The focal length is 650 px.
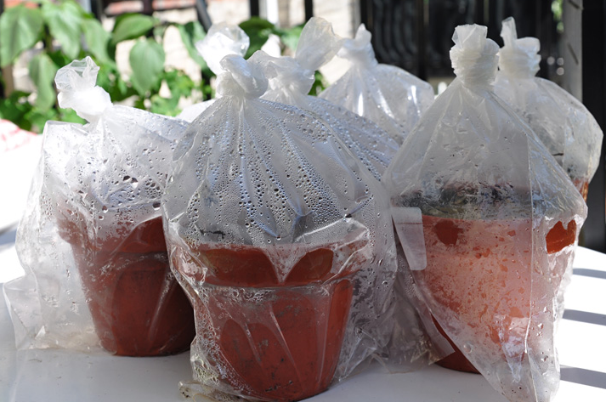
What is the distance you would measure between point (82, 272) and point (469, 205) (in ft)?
1.43

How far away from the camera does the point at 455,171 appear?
63 cm

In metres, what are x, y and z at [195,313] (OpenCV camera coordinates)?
(-0.11, 0.11, 0.65)

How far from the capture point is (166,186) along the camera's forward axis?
2.09 ft

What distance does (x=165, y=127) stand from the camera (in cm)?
75

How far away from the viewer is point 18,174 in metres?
1.73

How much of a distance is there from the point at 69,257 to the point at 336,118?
363 mm

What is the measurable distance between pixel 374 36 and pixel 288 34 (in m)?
2.11

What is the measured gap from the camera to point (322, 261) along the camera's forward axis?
1.95ft

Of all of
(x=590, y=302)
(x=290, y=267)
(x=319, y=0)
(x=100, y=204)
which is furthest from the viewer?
(x=319, y=0)

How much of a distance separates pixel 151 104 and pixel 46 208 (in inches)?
67.1

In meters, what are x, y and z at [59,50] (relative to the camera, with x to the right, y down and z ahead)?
(-0.89, -0.55, 2.37)

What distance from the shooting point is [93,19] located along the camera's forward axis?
222 cm

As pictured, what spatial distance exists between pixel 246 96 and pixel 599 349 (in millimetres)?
478

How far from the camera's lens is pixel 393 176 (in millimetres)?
668

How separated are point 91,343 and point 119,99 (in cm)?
166

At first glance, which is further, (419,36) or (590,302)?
(419,36)

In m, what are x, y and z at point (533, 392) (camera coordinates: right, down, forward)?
(0.21, 0.18, 0.59)

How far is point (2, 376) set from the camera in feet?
2.35

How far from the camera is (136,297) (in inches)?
28.5

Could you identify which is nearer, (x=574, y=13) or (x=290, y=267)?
(x=290, y=267)

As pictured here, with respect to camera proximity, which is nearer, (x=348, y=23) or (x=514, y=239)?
(x=514, y=239)

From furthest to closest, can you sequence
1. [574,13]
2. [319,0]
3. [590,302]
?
1. [319,0]
2. [574,13]
3. [590,302]
